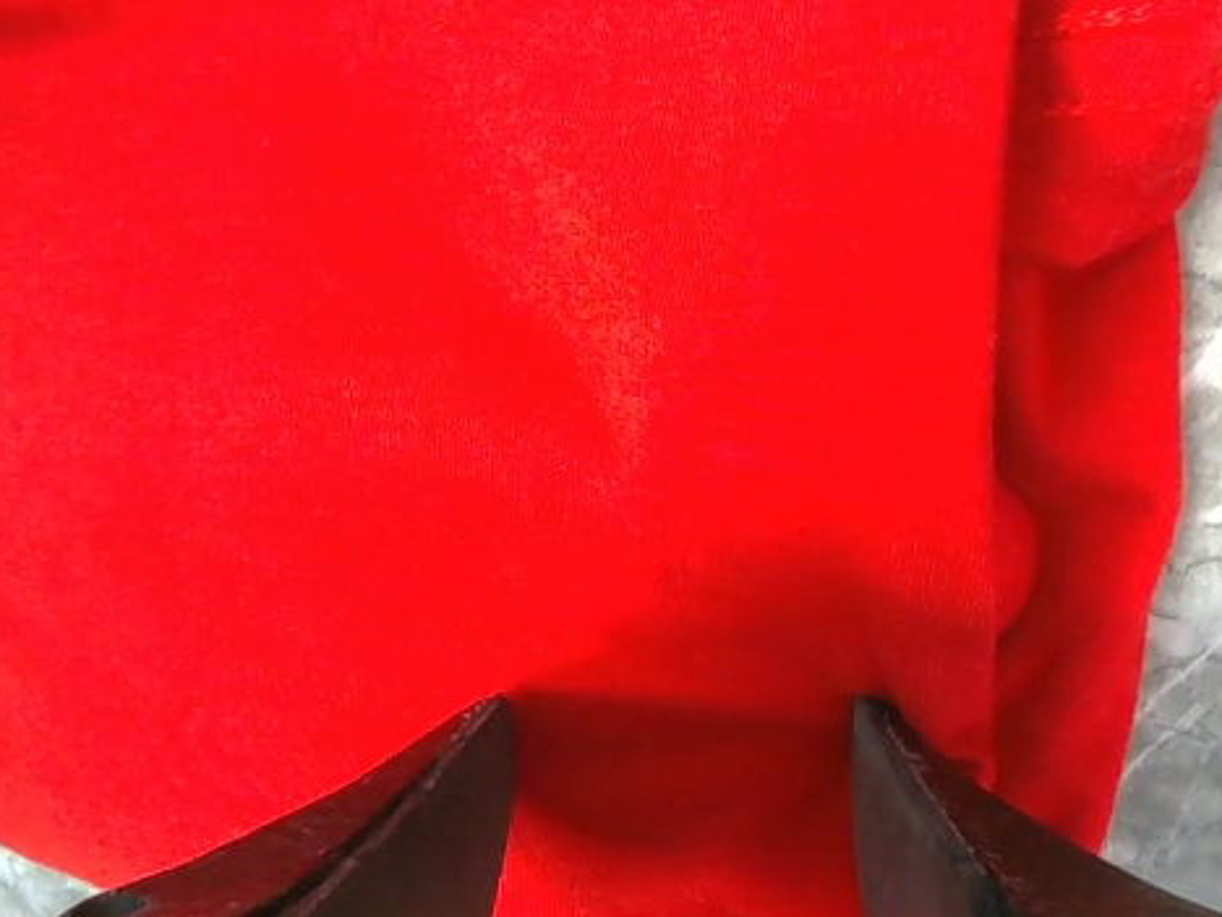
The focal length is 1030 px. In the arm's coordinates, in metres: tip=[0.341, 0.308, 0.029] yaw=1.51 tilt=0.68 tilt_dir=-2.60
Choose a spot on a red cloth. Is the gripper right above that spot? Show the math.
Red cloth: pixel (669, 359)
Where the gripper would land: (678, 728)
Gap right in the picture ~ 0.001 m
Gap up in the picture ~ 0.053 m
Picture right, in the arm's axes = (cos(yaw), sin(yaw)) = (cos(1.51), sin(1.51)) = (0.061, 0.998)
Picture up, in the arm's axes = (-sin(yaw), cos(yaw)) = (-0.998, 0.061)
Move = gap right * picture right + gap up * picture up = 0.001 * (0.061, 0.998) + 0.053 * (-0.998, 0.061) = (-0.053, 0.004) m
New position = tip + move = (0.341, 0.308) + (-0.053, 0.004) = (0.288, 0.312) m
Distance to move = sqrt((-0.053)**2 + 0.004**2) = 0.053 m
Lined up (within 0.02 m)? 0.053 >= 0.02, so no
